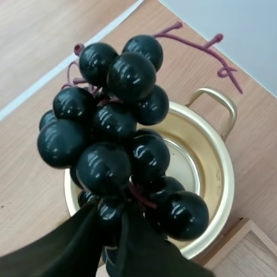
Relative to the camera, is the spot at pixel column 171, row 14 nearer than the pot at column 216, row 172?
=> No
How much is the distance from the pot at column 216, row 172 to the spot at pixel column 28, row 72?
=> 302 millimeters
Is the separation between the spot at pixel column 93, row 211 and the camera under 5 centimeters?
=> No
